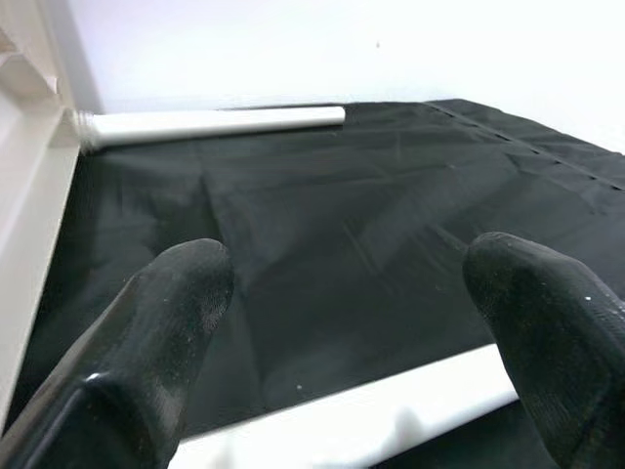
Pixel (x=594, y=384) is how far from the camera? About 60 millimetres.
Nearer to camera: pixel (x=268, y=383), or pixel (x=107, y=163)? Pixel (x=268, y=383).
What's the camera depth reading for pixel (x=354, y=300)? About 337 millimetres.
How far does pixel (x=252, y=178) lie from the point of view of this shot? About 509 millimetres.
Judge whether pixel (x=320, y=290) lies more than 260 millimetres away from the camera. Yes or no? Yes.
